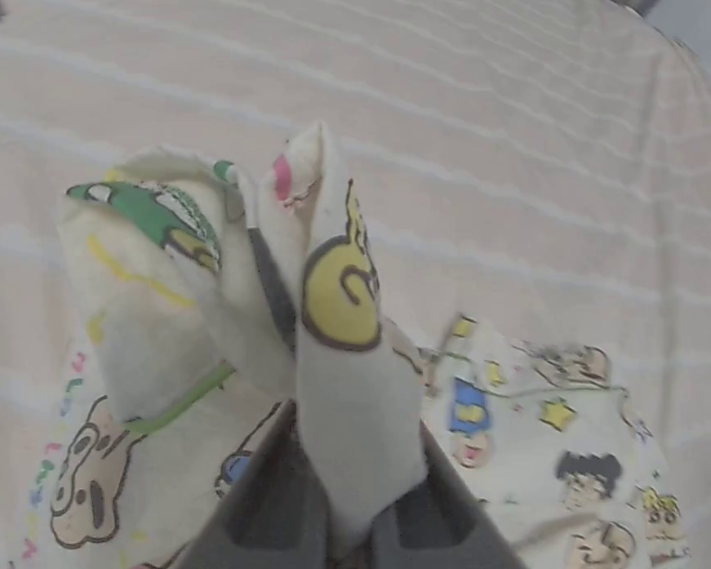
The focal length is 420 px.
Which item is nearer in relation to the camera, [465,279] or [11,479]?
[11,479]

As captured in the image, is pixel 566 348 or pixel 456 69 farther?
pixel 456 69

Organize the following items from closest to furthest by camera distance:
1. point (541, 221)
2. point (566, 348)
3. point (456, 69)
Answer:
point (566, 348) → point (541, 221) → point (456, 69)

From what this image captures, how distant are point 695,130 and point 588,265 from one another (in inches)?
19.34

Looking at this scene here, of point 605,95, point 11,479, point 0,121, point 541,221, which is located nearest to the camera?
point 11,479

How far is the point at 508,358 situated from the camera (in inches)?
12.15

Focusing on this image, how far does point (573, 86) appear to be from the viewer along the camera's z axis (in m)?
0.58

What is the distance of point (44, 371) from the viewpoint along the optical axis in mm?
194

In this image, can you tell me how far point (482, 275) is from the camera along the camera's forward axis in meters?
0.34

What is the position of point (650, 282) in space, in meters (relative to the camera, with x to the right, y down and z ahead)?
(0.330, 0.014, 0.429)

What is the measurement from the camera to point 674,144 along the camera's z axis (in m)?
0.60

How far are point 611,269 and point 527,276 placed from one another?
0.423ft

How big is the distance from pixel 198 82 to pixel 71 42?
117mm

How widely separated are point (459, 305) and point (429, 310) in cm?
2.7

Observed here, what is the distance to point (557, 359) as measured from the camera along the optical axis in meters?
0.30

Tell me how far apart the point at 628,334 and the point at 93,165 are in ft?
1.56

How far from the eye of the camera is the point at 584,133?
515 millimetres

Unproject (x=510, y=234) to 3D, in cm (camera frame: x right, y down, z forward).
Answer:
(13.9, -4.0, 36.9)

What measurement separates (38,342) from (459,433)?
0.768 feet

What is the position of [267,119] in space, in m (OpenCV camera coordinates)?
(-0.071, -0.129, 0.314)

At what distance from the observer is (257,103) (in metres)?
0.32

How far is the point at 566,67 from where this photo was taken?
60.6 centimetres

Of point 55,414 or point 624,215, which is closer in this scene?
point 55,414
